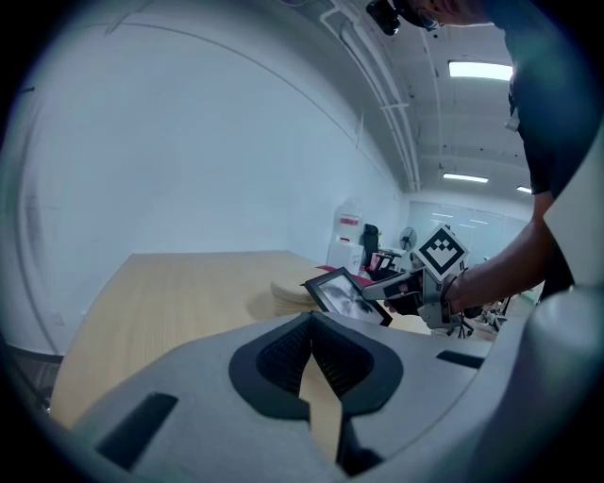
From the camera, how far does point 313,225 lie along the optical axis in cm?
134.9

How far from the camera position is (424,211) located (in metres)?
3.752

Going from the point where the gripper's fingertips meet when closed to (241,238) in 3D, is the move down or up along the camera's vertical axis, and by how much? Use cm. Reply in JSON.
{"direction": "up", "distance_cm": 8.3}

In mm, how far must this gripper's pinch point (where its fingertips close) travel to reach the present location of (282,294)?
212

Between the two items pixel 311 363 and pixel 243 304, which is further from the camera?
pixel 243 304

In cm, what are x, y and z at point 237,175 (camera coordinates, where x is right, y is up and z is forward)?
(-41.7, 40.5, 76.8)

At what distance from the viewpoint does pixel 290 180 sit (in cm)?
105.0

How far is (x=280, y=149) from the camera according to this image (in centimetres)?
92.5

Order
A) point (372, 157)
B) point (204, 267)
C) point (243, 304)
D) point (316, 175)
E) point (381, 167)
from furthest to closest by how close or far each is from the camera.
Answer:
1. point (381, 167)
2. point (372, 157)
3. point (316, 175)
4. point (204, 267)
5. point (243, 304)

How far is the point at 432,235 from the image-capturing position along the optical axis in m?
0.174

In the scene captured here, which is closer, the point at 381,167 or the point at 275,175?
the point at 275,175

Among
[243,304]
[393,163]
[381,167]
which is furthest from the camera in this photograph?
[393,163]

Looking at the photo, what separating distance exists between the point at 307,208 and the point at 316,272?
0.880 m

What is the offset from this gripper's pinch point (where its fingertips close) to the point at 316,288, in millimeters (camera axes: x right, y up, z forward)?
(10, -25, 129)

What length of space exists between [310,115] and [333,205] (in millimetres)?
915

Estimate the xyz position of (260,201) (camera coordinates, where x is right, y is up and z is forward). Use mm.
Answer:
(-311, 278, 913)

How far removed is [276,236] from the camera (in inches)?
42.04

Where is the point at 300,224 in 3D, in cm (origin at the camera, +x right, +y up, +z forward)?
(-5.0, 16.2, 122.2)

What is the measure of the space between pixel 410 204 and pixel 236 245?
17.117ft

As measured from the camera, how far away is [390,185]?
3.013 meters

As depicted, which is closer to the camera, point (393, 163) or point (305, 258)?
point (305, 258)

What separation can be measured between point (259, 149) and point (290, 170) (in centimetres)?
28.7

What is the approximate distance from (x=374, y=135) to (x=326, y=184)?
175.1 centimetres

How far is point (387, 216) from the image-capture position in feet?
10.341

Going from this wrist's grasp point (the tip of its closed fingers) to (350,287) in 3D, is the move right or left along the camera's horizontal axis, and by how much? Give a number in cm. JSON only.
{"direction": "right", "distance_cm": 7.8}

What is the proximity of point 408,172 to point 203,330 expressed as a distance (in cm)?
436.0

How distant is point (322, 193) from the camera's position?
134.5 cm
